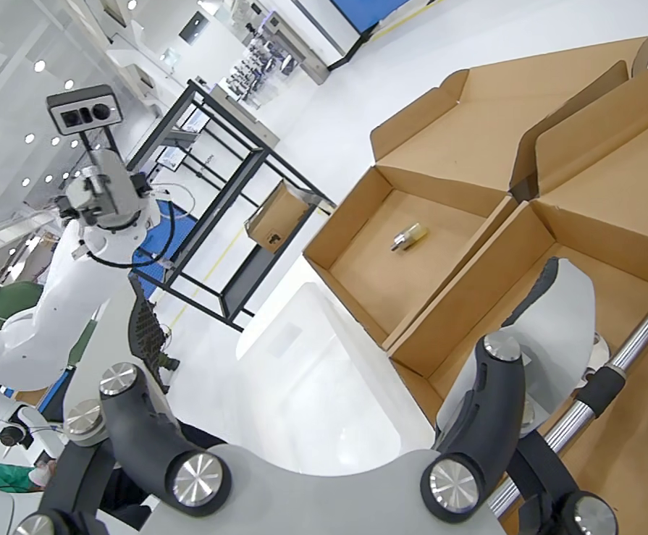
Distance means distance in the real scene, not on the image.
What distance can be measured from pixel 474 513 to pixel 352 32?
4.651 metres

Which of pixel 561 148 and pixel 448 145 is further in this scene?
pixel 448 145

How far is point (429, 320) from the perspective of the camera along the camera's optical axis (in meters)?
0.355

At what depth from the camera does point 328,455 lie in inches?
17.60

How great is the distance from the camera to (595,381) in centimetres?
22.8

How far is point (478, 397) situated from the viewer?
76 millimetres

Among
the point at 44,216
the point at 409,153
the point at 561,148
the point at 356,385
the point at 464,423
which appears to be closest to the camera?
the point at 464,423

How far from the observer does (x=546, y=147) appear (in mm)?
319

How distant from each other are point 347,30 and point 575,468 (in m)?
4.535

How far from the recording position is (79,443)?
0.081 meters

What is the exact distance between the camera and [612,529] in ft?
0.217

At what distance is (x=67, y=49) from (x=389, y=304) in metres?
5.508

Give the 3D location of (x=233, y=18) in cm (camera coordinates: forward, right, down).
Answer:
(442.8, -126.7, -338.1)

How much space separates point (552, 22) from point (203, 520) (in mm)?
2264

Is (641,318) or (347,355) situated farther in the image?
(347,355)

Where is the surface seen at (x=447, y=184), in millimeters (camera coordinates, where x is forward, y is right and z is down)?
(452, 161, -113)

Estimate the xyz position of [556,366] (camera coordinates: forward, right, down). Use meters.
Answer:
(0.083, 0.056, 0.024)

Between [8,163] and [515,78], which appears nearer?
[515,78]

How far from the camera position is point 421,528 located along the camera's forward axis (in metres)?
0.058

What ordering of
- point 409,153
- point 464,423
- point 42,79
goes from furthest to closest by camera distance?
point 42,79 > point 409,153 > point 464,423

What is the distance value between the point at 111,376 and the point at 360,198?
57.7 cm

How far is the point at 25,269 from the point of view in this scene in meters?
4.450

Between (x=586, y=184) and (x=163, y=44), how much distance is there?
5697 mm
